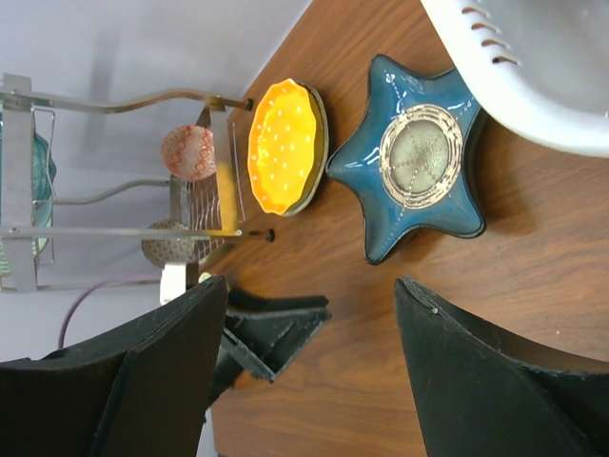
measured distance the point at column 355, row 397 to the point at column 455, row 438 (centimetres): 42.5
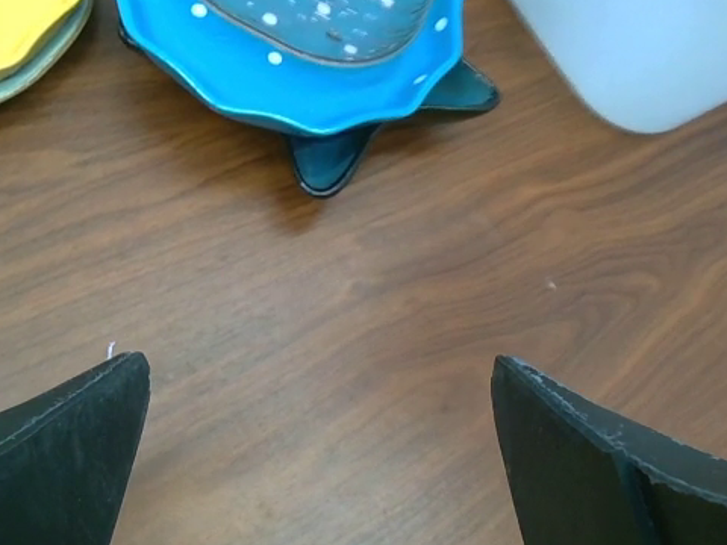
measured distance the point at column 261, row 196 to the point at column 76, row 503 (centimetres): 24.3
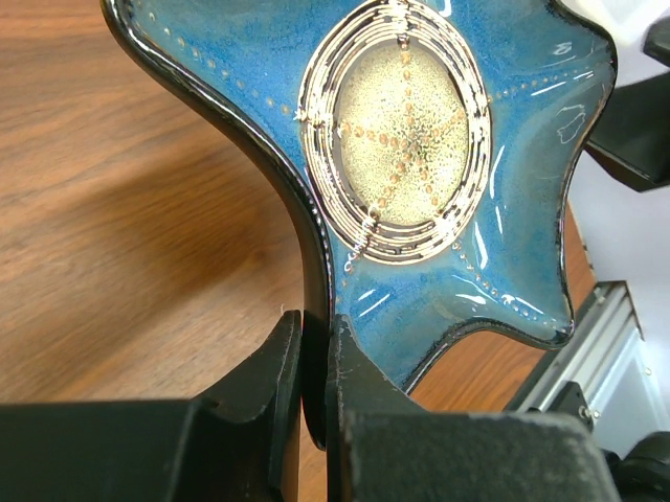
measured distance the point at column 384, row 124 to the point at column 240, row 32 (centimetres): 6.3
